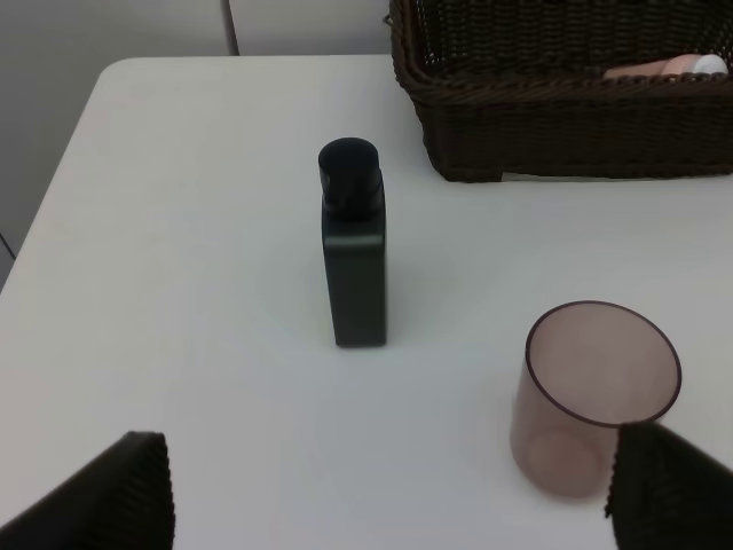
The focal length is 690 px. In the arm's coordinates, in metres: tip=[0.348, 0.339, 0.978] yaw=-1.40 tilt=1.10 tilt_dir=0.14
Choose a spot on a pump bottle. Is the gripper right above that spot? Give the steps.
Pump bottle: pixel (353, 245)
Going straight down, the gripper lands: below the image
Error right in the image ≈ -0.004 m
Error up in the image ≈ 0.183 m
Image right, in the arm's axes = (cos(yaw), sin(yaw)) = (cos(-1.40), sin(-1.40)) = (0.170, -0.985)
Image up, in the arm's axes = (-sin(yaw), cos(yaw)) = (0.985, 0.170)
Move = error right × image right + error up × image up = -0.004 × (0.170, -0.985) + 0.183 × (0.985, 0.170) = (0.180, 0.035) m
Target = tip + move = (0.348, 0.339) + (0.180, 0.035) = (0.528, 0.374) m
Distance to move = √(0.180² + 0.035²) = 0.183 m
Lined up (within 0.02 m)? 0.183 ≥ 0.02, so no
